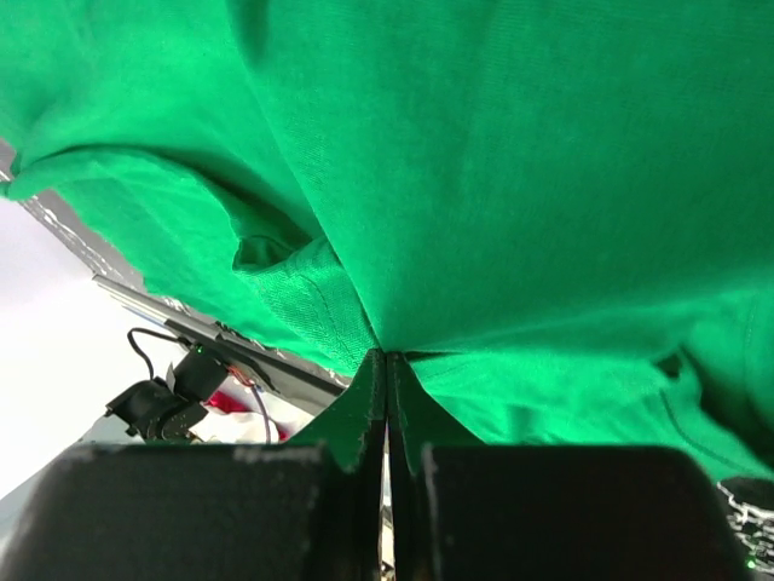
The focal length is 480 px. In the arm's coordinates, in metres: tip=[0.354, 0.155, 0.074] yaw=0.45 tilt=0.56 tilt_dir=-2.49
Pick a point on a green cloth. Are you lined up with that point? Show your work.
Green cloth: at (520, 188)
Where the gripper would land: (455, 256)
Offset right in the image ≈ 0.014 m
Offset up in the image ≈ 0.029 m
Image right, in the arm's axes = (cos(yaw), sin(yaw)) = (cos(0.45), sin(0.45)) = (0.900, 0.435)
Image up, in the arm's axes = (-sin(yaw), cos(yaw)) = (-0.435, 0.900)
Move = offset right × image right + offset up × image up = 0.014 × (0.900, 0.435) + 0.029 × (-0.435, 0.900) = (0.000, 0.032) m
New position = tip + move = (0.354, 0.155) + (0.000, 0.032) = (0.354, 0.187) m
Distance to move = √(0.000² + 0.032²) = 0.032 m
Lined up (within 0.02 m)? 0.032 ≥ 0.02, so no
